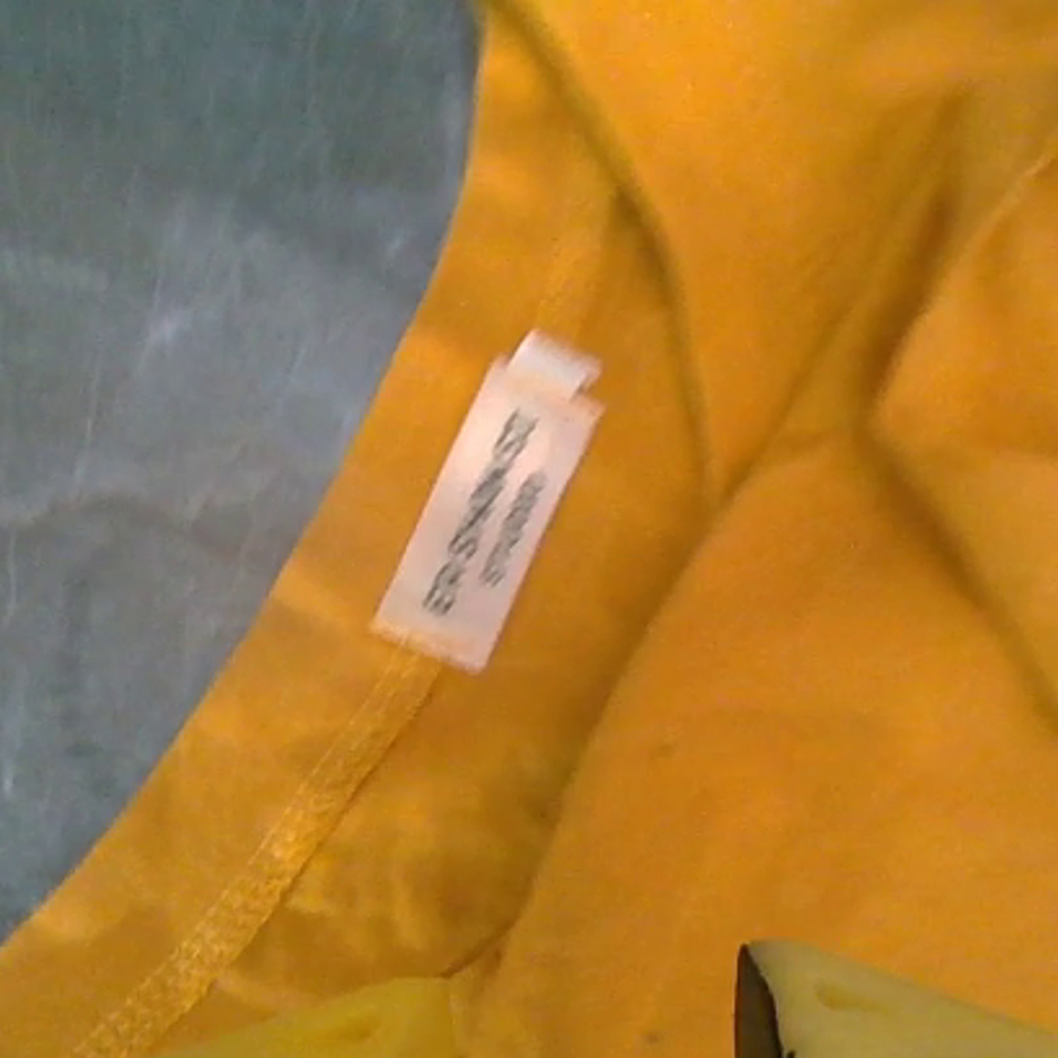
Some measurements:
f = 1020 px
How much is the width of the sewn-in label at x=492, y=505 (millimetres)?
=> Maybe 16 mm.
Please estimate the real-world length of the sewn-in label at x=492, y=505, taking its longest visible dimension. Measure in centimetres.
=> I make the sewn-in label at x=492, y=505 about 4.8 cm.
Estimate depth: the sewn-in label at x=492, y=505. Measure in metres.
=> About 0.144 m from the camera.
